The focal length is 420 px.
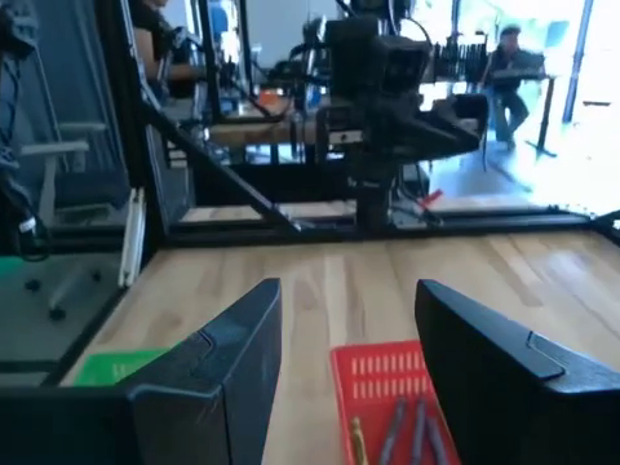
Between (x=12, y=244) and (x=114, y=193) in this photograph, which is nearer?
(x=12, y=244)

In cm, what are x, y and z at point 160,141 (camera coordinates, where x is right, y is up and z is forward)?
(-23.5, 14.4, 66.8)

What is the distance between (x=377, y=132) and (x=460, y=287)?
26.8cm

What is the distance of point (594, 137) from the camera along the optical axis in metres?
4.08

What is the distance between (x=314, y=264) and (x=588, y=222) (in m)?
0.46

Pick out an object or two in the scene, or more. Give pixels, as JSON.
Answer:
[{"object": "seated person", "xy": [509, 52]}]

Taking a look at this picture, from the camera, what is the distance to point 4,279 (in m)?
2.39

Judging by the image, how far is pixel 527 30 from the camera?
4032mm

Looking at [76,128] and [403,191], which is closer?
[403,191]

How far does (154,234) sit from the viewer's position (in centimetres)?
68.5

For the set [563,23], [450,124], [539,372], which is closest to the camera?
[539,372]

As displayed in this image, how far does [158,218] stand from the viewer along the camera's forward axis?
2.216 feet

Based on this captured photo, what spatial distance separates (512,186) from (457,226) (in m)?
3.01

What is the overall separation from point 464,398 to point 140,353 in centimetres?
35.9

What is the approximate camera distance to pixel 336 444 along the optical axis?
0.34 m

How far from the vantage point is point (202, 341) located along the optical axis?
0.07m

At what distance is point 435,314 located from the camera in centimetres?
9.2

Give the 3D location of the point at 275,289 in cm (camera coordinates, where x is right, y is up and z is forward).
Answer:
(-0.8, -1.3, 9.8)
